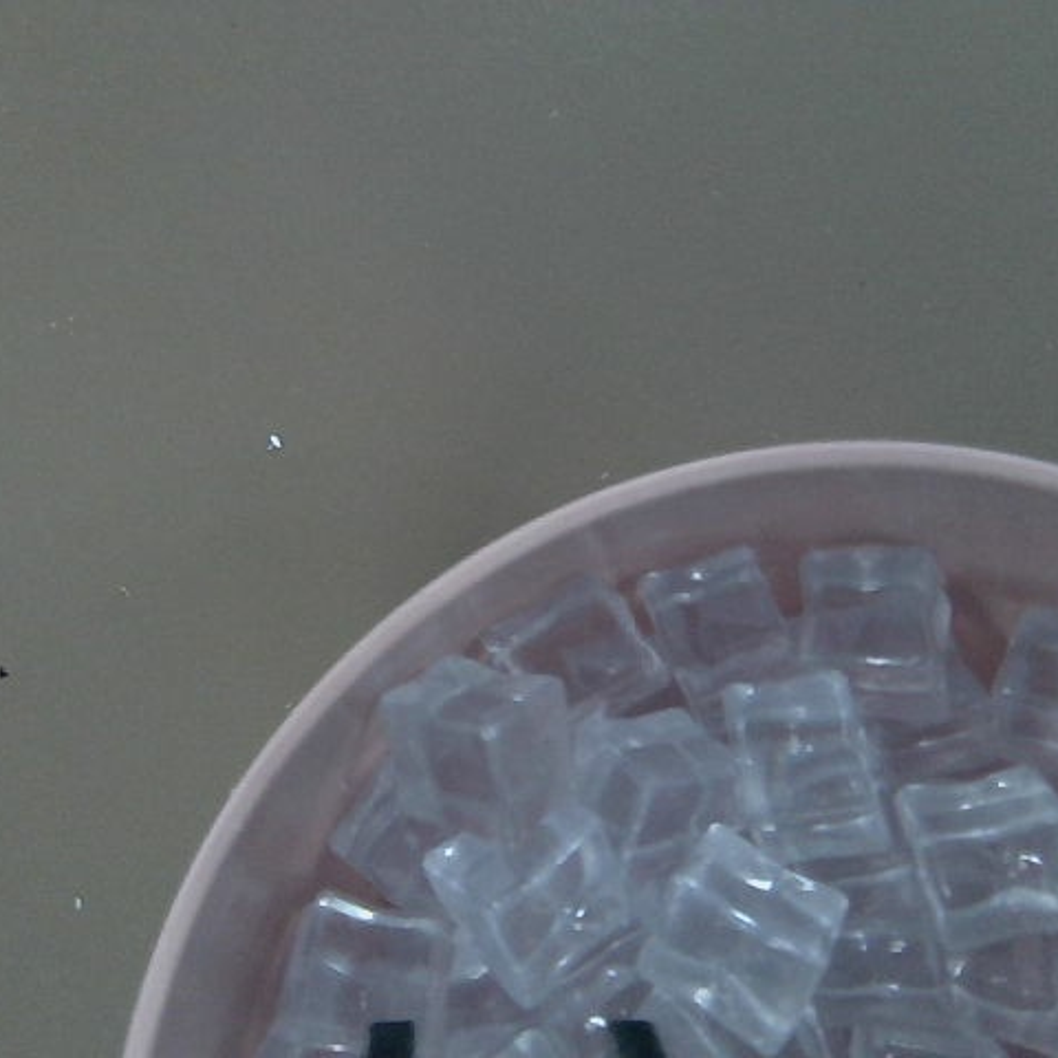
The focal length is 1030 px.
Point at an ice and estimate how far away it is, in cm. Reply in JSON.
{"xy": [803, 748], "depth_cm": 16.8}
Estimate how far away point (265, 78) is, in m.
0.247
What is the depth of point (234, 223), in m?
0.244
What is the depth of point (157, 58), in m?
0.248
